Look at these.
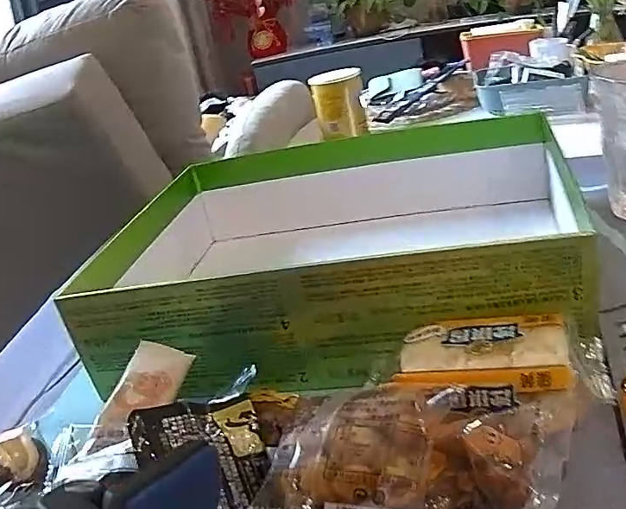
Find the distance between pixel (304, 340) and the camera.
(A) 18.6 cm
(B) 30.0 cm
(B)
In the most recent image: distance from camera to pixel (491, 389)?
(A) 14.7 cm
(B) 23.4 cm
(B)
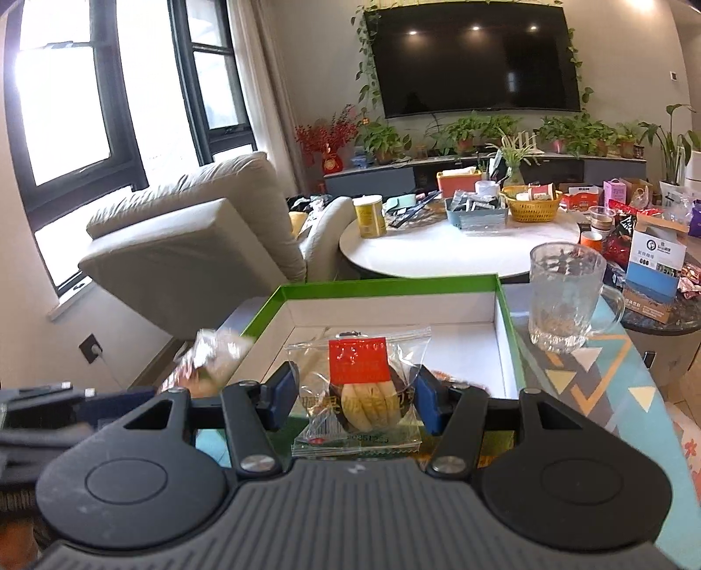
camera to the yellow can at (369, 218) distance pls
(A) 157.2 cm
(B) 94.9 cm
(B)
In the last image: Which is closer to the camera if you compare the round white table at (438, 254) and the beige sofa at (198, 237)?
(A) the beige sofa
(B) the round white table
(A)
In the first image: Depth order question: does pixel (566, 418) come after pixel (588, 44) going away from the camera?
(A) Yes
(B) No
(B)
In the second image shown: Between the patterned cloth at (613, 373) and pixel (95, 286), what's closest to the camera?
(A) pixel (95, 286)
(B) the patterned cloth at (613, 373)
(B)
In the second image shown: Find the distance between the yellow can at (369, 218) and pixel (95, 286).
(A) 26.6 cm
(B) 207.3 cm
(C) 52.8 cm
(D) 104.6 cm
(D)
